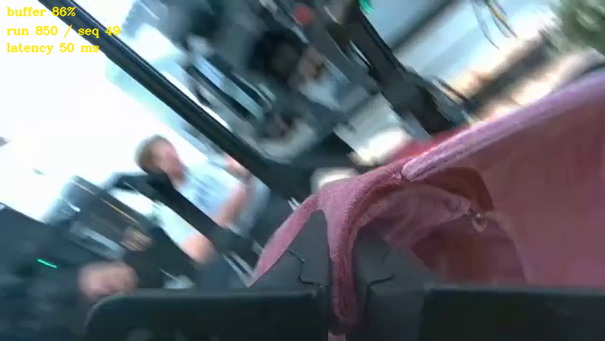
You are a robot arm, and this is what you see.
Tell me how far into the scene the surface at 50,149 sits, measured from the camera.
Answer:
250 cm.
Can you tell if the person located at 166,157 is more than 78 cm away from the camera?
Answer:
Yes.
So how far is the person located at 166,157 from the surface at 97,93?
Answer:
140 cm.
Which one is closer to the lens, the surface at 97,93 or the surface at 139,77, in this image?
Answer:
The surface at 139,77.
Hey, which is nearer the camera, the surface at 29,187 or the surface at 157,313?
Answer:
The surface at 157,313.
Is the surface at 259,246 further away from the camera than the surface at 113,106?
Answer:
No.
